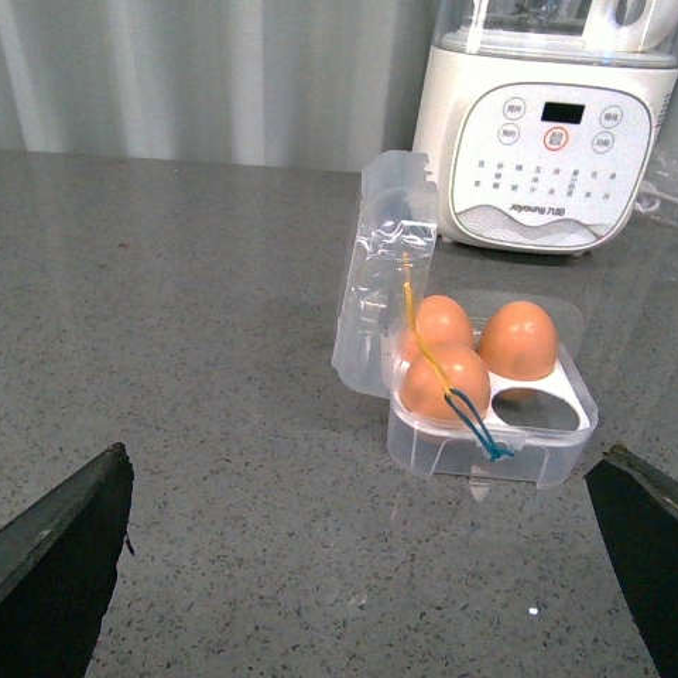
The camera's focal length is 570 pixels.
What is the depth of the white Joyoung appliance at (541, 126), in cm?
47.3
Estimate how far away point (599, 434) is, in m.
0.326
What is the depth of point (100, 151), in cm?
77.7
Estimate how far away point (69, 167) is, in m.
0.722
